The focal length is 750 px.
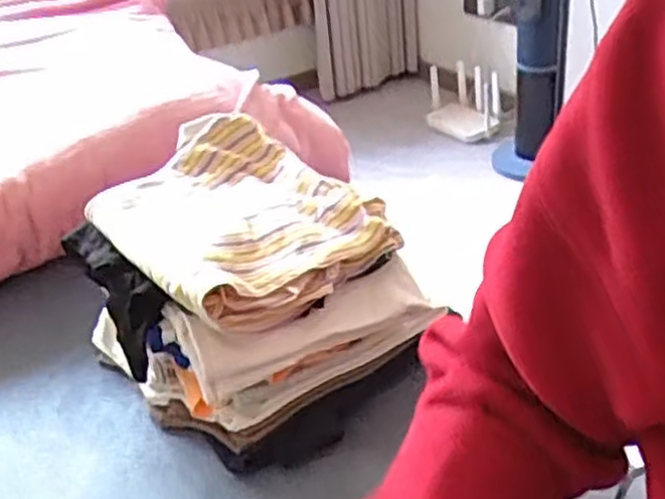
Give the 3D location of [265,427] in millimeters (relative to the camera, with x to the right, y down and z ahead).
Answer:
(-54, 143, 605)

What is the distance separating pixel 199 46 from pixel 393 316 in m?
2.033

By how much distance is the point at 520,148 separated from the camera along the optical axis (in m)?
1.969

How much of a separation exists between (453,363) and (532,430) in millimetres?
50

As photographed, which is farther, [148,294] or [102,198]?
[102,198]

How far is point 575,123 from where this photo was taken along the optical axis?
261 millimetres

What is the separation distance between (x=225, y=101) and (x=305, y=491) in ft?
1.811

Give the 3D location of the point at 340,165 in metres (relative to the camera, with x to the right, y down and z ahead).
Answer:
(0.011, -0.120, 1.077)

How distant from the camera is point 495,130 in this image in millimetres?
2250

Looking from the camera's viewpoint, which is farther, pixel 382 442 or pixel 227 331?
pixel 382 442

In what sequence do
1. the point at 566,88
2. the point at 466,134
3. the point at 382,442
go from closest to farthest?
1. the point at 382,442
2. the point at 566,88
3. the point at 466,134

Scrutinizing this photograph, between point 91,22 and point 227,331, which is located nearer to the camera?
point 227,331

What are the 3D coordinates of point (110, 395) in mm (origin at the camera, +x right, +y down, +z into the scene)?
(-201, 133, 678)

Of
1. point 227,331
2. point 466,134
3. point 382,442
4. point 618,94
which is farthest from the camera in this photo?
point 466,134

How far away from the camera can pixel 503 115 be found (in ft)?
7.366

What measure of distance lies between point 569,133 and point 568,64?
1.874m

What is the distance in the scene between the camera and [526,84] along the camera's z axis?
6.474 feet

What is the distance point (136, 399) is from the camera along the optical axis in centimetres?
66.0

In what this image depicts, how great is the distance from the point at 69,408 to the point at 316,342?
0.253 m

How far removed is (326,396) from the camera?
0.626m

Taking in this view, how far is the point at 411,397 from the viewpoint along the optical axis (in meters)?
0.637

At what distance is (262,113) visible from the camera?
1015 mm

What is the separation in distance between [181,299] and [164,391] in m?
0.115
